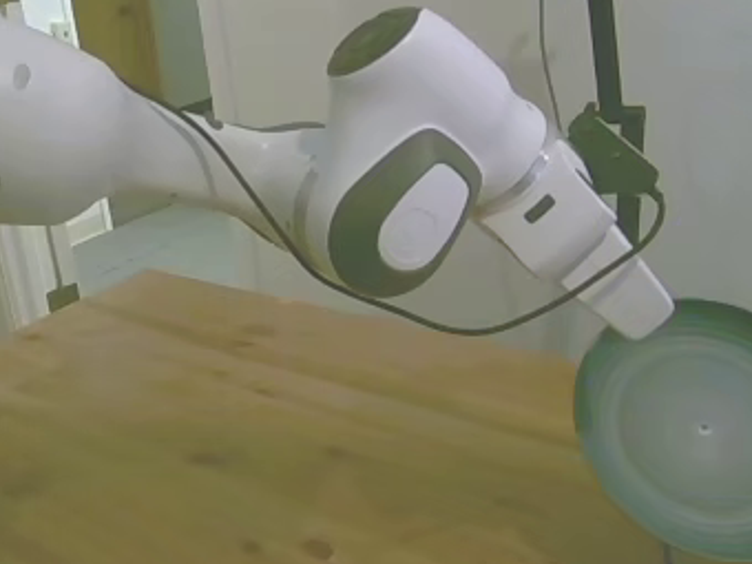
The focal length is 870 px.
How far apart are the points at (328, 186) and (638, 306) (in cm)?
21.1
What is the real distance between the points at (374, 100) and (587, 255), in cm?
16.7
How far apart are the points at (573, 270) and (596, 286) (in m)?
0.016
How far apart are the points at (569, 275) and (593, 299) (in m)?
0.021
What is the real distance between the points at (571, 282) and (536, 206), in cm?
5.2
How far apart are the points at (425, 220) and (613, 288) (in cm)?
13.1
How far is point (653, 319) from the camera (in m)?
0.553
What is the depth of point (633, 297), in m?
0.545
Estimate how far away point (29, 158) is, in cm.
42.5
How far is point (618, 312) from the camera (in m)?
0.549
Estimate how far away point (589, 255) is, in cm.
54.4
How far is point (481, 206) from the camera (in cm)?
57.8
